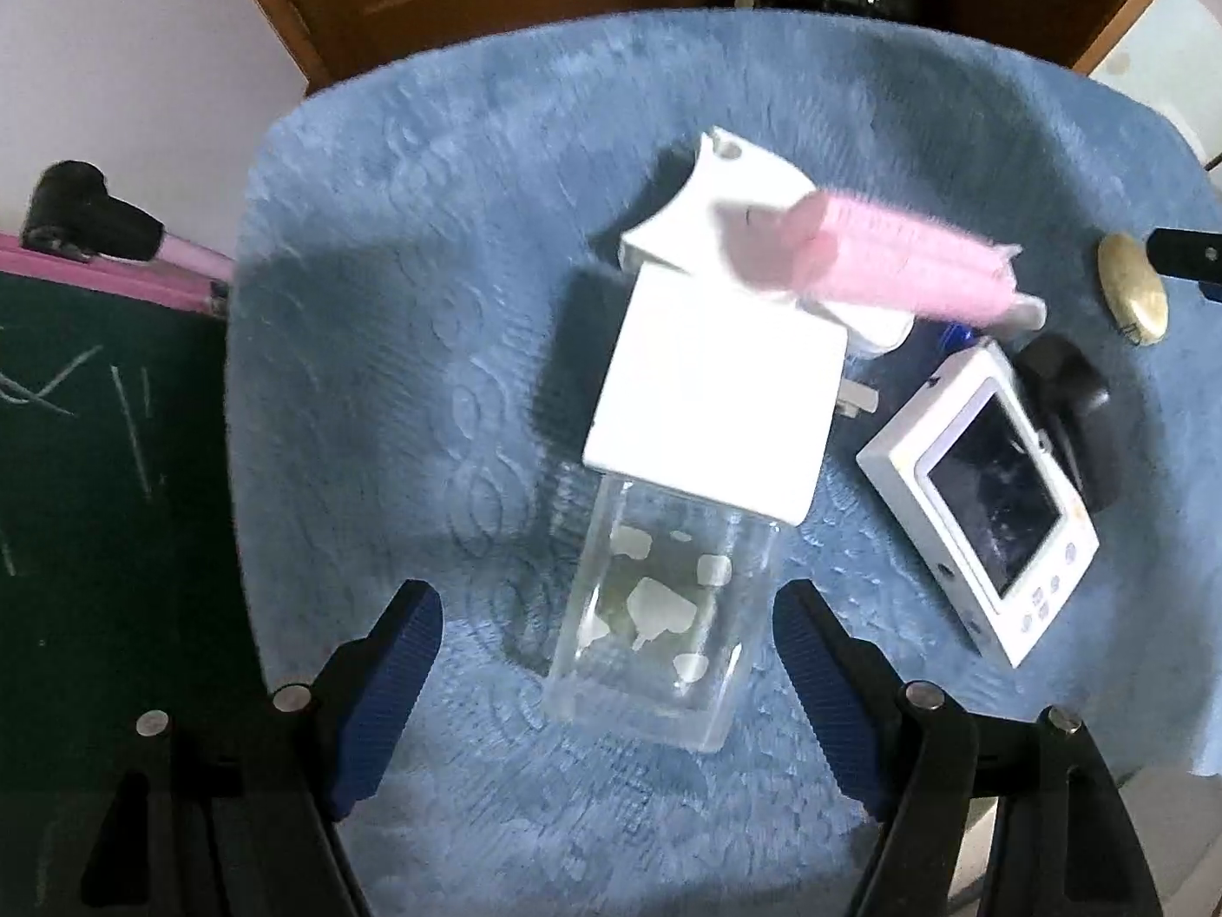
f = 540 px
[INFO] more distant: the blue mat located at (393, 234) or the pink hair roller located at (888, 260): the blue mat
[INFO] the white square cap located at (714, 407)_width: 5.5 cm
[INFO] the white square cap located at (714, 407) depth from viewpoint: 12.1 cm
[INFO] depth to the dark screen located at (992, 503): 12.1 cm
